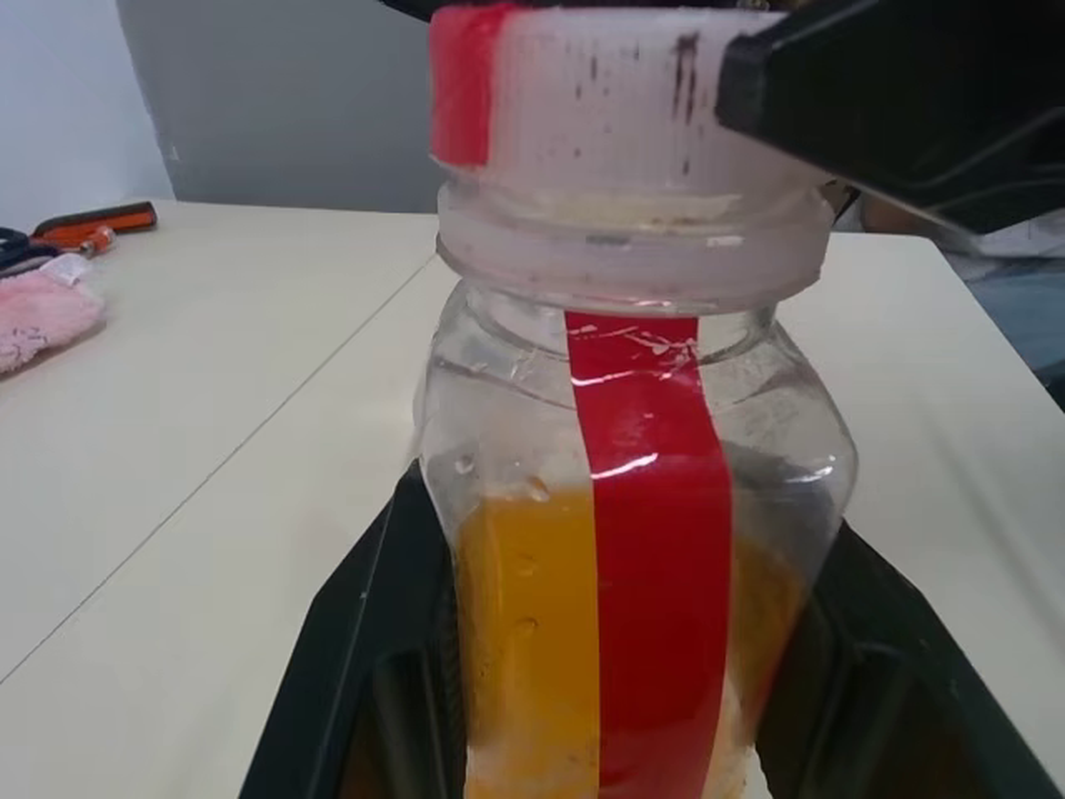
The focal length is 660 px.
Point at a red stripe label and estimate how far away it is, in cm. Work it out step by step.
Position in the image: (659, 470)
Edges: (598, 558), (729, 549)
Apparent size = sqrt((729 - 598)**2 + (558 - 549)**2) = 131 px
Actual size ~ 1.2 cm
Depth = focal length * actual size / apparent size = 660 * 1.2 / 131 = 6.0 cm
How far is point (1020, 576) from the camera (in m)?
0.244
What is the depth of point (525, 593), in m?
0.060
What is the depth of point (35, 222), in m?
0.619
